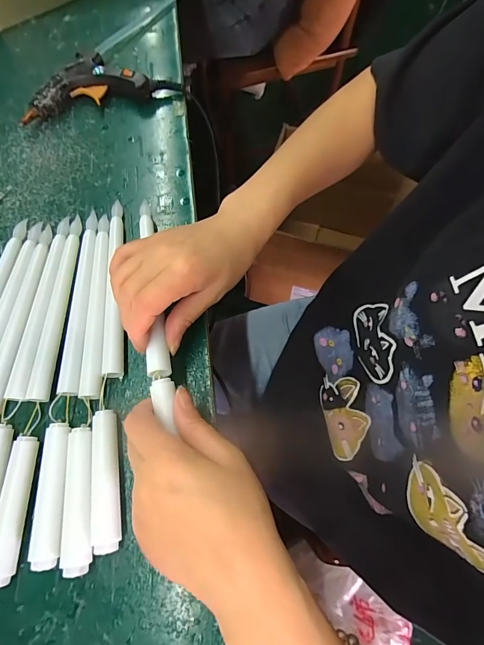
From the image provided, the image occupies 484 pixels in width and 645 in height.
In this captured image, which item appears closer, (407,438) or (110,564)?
(110,564)

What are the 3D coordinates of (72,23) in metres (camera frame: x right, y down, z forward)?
(-0.218, -0.384, 0.427)

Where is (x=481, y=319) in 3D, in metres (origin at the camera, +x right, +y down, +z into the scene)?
(0.144, -0.003, 0.226)

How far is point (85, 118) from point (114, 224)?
159mm

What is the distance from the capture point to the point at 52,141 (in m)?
0.365

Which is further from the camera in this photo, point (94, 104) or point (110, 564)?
point (94, 104)

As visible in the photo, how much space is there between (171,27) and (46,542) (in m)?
0.561

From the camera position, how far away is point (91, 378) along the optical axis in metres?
0.268

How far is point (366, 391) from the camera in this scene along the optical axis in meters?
0.376

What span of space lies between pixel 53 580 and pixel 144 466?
0.121 meters

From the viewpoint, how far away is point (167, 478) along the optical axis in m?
0.192

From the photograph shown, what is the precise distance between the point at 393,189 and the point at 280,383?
265 mm

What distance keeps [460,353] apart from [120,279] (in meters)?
0.234

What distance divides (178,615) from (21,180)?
15.63 inches

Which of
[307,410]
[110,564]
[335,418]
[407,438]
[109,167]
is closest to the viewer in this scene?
[110,564]

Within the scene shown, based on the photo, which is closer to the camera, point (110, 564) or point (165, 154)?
point (110, 564)

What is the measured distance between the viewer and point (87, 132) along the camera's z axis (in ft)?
1.211

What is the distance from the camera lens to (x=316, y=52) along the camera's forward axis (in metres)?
0.898

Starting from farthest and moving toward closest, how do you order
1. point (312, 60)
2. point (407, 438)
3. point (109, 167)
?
1. point (312, 60)
2. point (109, 167)
3. point (407, 438)

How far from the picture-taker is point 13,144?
0.361 metres

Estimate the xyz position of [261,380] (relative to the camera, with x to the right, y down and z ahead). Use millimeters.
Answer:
(25, 76, 484)

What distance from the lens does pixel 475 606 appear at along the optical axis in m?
0.248

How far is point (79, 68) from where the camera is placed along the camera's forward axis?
369 millimetres
